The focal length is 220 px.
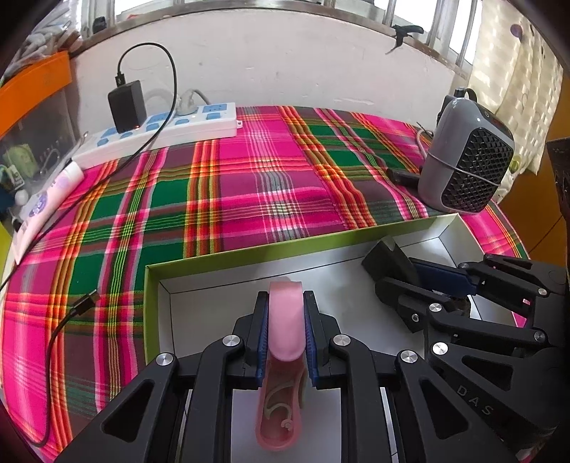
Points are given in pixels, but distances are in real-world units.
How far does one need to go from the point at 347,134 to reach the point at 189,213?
25.1 centimetres

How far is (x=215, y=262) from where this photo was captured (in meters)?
0.111

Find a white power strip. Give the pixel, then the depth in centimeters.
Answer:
[160, 132], 21.4 centimeters

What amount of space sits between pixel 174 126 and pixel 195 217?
5.80 inches

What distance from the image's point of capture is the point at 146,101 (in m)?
0.298

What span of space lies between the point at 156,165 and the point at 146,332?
0.642ft

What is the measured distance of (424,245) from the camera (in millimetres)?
169

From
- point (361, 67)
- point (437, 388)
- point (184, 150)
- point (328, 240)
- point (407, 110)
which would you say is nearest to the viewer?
point (437, 388)

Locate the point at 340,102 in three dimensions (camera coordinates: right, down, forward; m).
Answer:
(0.121, -0.303, 0.397)

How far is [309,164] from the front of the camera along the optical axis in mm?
226

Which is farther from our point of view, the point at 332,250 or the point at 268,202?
the point at 268,202

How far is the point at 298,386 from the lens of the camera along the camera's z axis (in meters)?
0.088

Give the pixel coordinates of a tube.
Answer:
[47, 202]

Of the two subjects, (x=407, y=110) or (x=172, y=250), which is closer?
(x=172, y=250)

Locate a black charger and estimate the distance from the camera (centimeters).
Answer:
[126,105], 18.1 centimeters

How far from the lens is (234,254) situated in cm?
11.0

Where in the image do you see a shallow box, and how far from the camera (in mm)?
[249, 251], 112 mm

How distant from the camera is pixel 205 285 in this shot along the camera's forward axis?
12.5 centimetres

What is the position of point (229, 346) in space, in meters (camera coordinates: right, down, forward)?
(-0.021, 0.039, 0.075)

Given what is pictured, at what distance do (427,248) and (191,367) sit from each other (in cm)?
19.7

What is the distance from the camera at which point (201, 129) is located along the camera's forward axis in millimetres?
228
